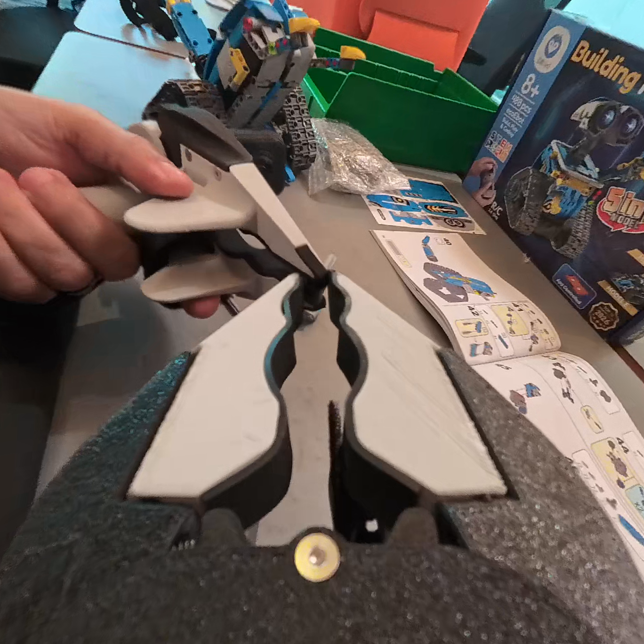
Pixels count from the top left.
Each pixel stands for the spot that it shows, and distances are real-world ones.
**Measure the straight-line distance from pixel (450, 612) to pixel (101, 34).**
778 mm

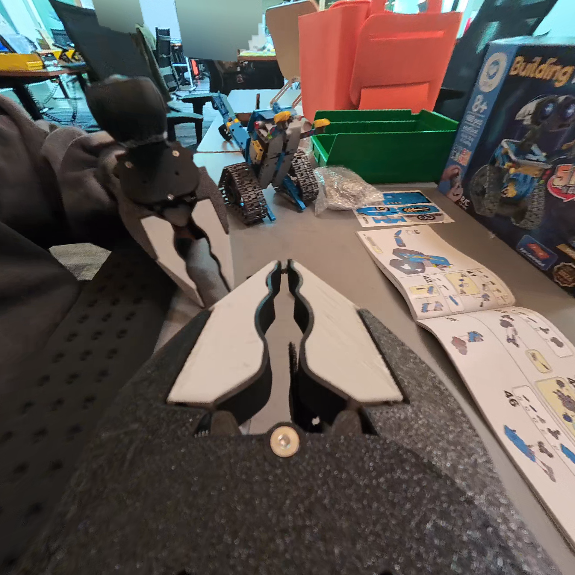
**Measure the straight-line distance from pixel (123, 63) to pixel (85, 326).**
1332 mm

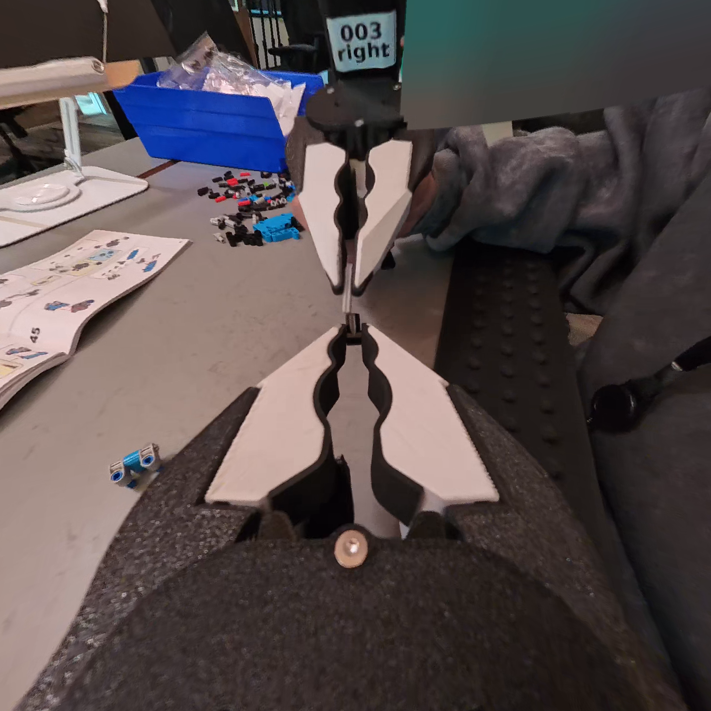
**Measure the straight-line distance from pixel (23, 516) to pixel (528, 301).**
379 mm

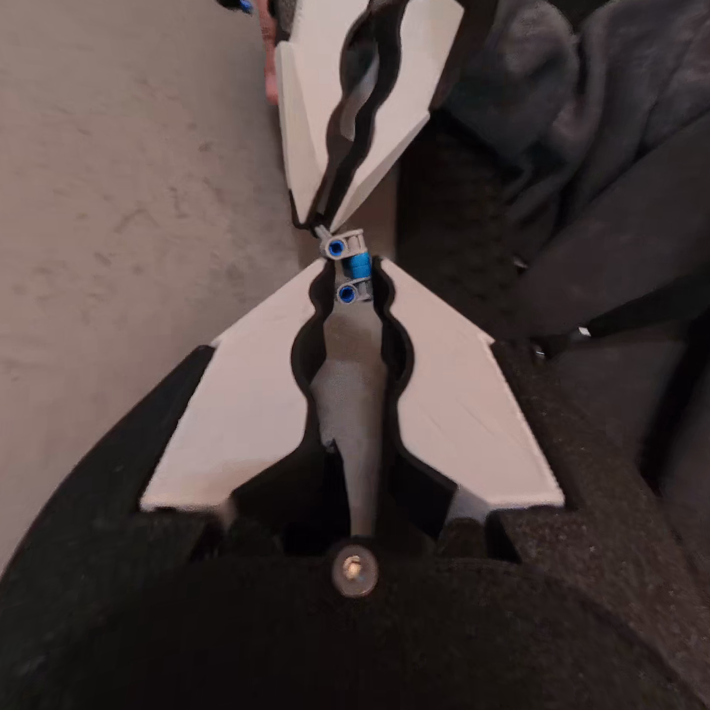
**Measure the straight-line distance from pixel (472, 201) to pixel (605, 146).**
148 mm

